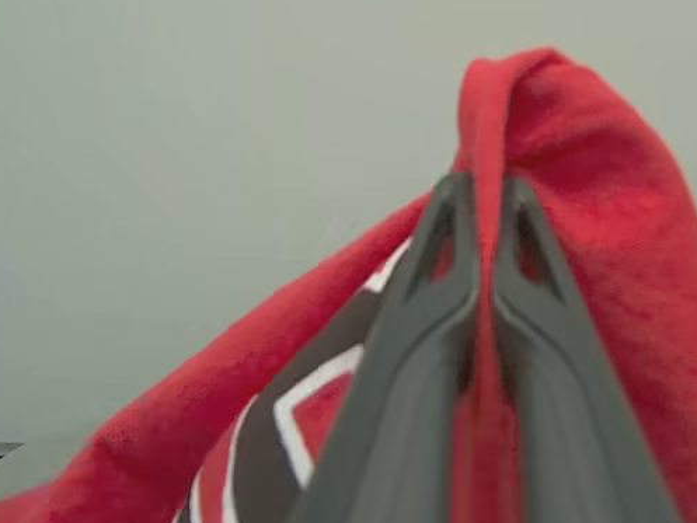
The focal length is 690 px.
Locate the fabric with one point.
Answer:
(621, 241)

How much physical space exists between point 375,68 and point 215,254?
25.3cm

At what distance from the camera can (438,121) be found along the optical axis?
2.037ft

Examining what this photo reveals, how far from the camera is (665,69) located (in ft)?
1.87

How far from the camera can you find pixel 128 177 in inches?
27.24

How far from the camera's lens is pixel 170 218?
707 millimetres

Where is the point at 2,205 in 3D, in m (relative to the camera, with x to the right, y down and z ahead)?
(-0.339, -0.058, 0.726)

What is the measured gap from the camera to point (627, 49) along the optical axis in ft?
1.86

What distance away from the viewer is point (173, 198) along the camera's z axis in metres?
0.70

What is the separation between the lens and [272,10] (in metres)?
0.60

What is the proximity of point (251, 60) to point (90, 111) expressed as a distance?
164mm

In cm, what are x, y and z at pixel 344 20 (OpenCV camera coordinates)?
(-0.4, -21.3, 59.1)

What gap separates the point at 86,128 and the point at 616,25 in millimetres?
501

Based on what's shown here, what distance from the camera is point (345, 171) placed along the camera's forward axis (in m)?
0.66
